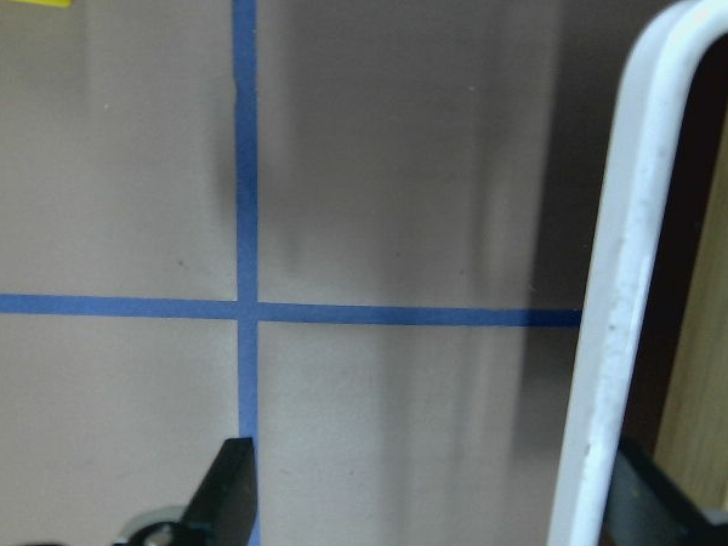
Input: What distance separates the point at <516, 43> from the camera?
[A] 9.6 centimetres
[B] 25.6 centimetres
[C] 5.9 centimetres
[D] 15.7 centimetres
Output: B
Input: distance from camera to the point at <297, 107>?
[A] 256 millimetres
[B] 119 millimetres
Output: A
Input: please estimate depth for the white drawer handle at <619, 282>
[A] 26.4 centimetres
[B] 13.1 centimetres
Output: B
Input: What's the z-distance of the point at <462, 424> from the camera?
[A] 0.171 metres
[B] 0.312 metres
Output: B
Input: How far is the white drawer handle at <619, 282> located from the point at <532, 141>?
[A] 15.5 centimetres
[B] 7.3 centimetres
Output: A
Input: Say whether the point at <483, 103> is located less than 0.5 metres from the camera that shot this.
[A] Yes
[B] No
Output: A
